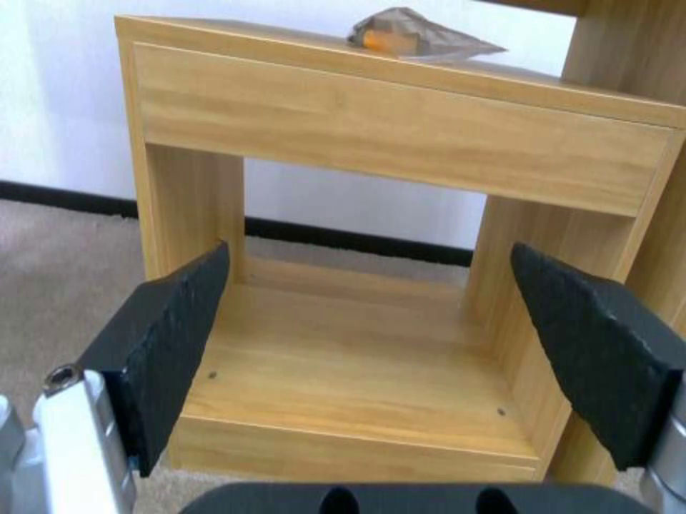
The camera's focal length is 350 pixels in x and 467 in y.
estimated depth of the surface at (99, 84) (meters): 0.989
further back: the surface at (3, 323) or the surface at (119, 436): surface at (3, 323)
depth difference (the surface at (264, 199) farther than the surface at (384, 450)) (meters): 0.553
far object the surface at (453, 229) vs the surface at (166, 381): surface at (453, 229)
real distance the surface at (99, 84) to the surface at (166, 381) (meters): 1.187
